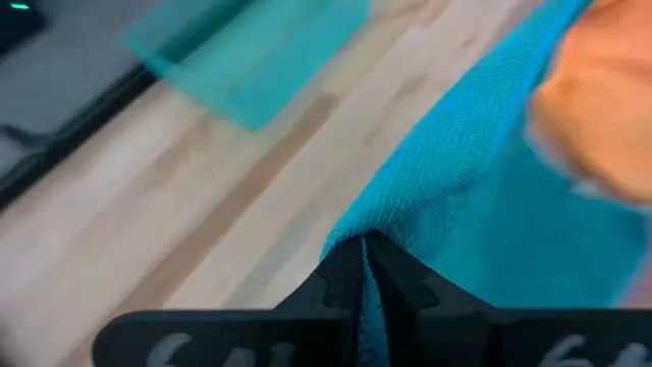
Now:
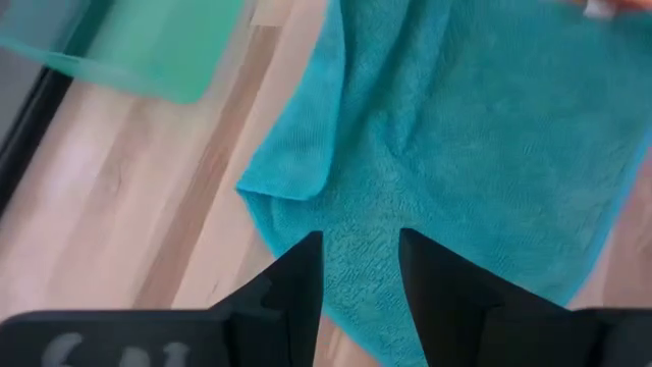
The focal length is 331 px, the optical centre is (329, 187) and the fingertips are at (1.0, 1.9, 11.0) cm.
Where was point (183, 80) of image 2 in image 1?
[251, 111]
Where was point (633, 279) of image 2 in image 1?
out of view
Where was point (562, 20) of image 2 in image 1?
[557, 192]
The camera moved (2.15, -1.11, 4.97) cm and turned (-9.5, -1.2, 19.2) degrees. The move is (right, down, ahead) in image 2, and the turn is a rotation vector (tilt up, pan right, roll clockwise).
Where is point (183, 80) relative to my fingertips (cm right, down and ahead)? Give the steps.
Match in image 1: (251, 111)
Lens distortion: small
With the camera's turn undone = (251, 111) rotated by (9.5, 1.2, -19.2) degrees = (224, 83)
Disparity in x = 224 − 183 = 41 px
Pixels from centre = 224 − 329 = -105 px
Depth = (focal length × move right − pixels from centre × move ahead) ÷ disparity = (331 × 2.15 − (-105) × 4.97) ÷ 41 = (711.65 − (-521.85)) ÷ 41 = 1233.5 ÷ 41 = 30.1 cm
Right of the camera = (x − centre x) × depth ÷ focal length = (183 − 329) × 30.1 ÷ 331 = -13.3 cm
Down from the camera = (y − centre y) × depth ÷ focal length = (80 − 187) × 30.1 ÷ 331 = -9.7 cm
Offset = (right, down, depth) − fingertips = (-13.3, -9.7, 30.1) − (1.0, 1.9, 11.0) = (-14.3, -11.6, 19.1) cm
Between the fingers? no
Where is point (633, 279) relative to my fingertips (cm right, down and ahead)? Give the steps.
Match in image 1: out of view, so can't triangulate
Depth ≈ 17.9 cm
Right of the camera ≈ 16.7 cm
Down from the camera ≈ 5.1 cm
Offset = (right, down, depth) − fingertips = (16.7, 5.1, 17.9) − (1.0, 1.9, 11.0) = (15.7, 3.2, 6.9) cm
Between the fingers? no
